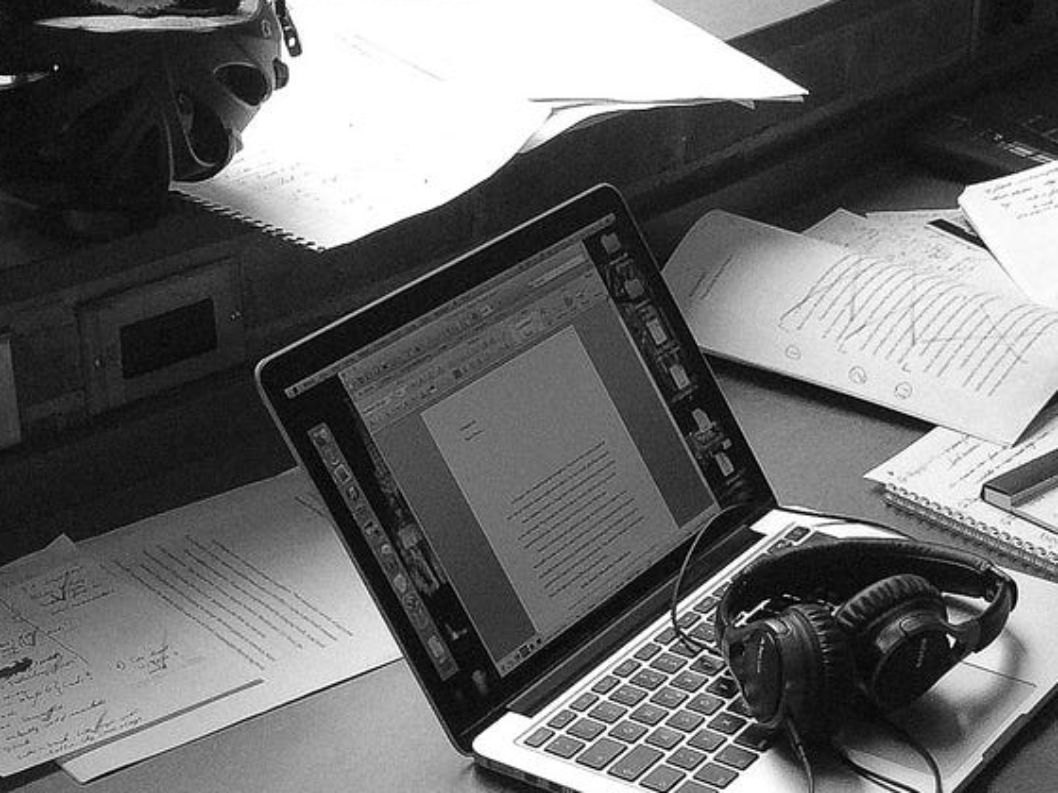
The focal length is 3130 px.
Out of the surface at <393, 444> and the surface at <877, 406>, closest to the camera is the surface at <393, 444>.
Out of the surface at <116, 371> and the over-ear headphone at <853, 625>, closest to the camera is the over-ear headphone at <853, 625>.
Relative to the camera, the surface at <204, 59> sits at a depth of 1.5m.
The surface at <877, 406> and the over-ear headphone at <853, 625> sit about 0.3m from each other.
